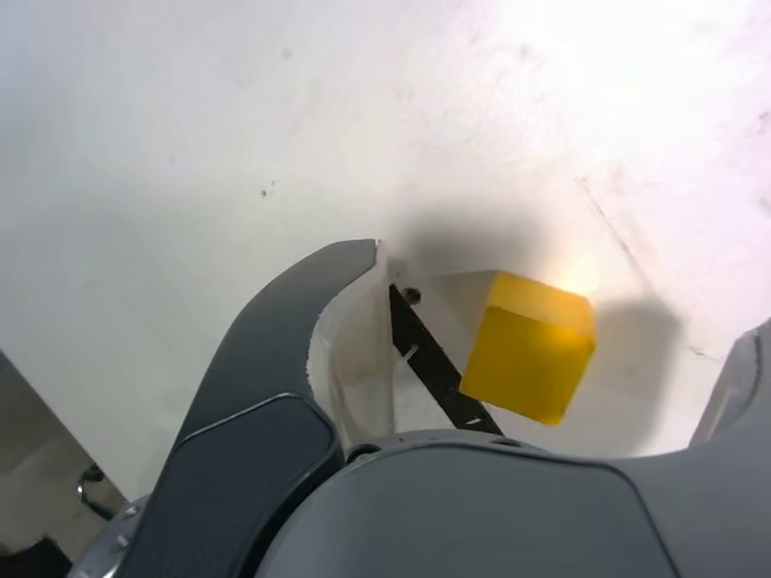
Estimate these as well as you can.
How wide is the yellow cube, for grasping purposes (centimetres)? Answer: 4.0 centimeters
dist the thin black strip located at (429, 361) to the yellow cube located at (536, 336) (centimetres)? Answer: 7.5 centimeters
